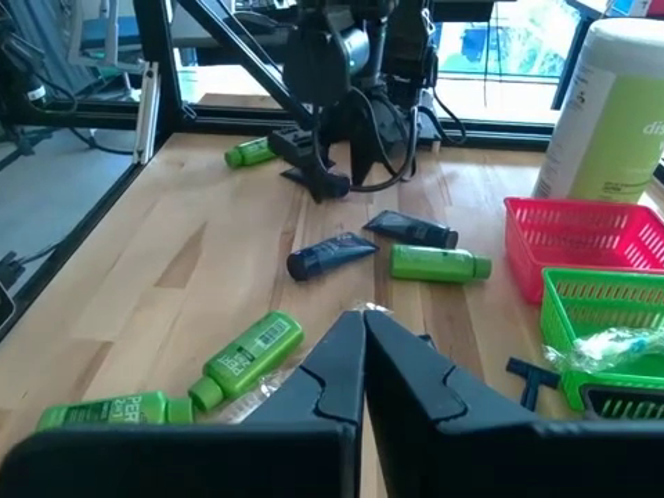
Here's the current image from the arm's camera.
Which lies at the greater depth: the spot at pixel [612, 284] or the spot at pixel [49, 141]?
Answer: spot at pixel [49, 141]
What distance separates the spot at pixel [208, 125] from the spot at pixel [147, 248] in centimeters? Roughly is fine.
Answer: 30
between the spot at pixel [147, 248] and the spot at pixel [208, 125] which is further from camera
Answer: spot at pixel [208, 125]
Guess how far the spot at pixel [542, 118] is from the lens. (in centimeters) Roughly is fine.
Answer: 74
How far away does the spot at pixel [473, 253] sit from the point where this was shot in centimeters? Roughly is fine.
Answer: 45
